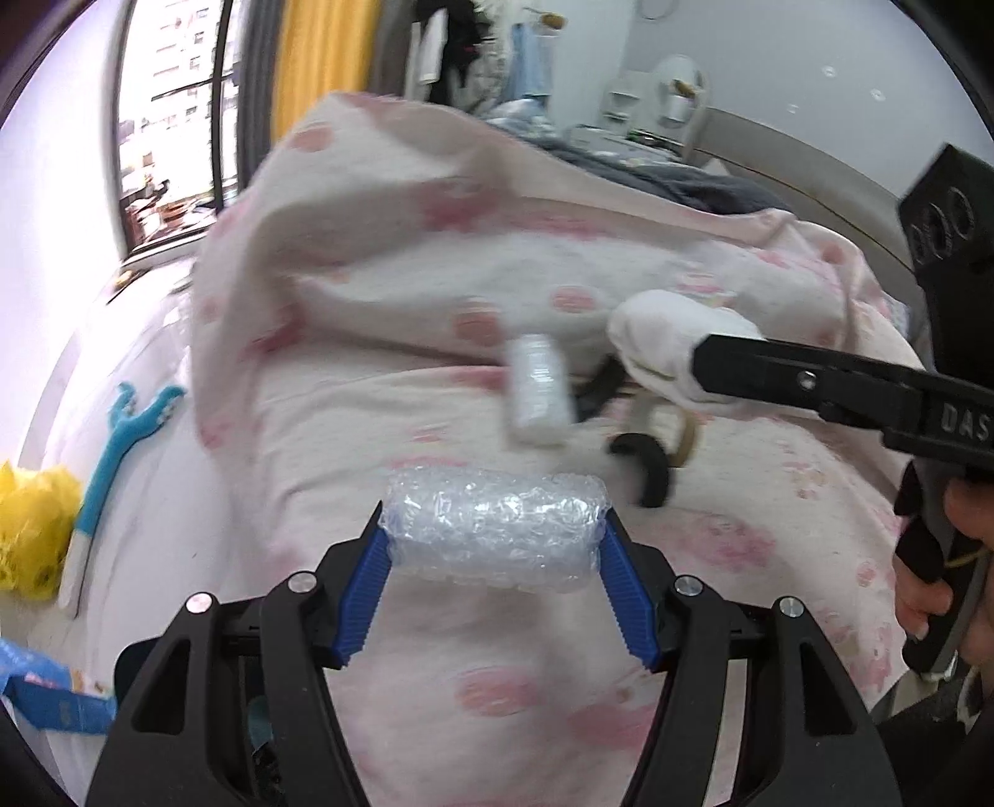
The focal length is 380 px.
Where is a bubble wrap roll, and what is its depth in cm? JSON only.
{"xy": [464, 525], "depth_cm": 9.5}
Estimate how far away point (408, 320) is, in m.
0.23
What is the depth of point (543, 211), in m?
0.27
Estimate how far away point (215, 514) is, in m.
0.56
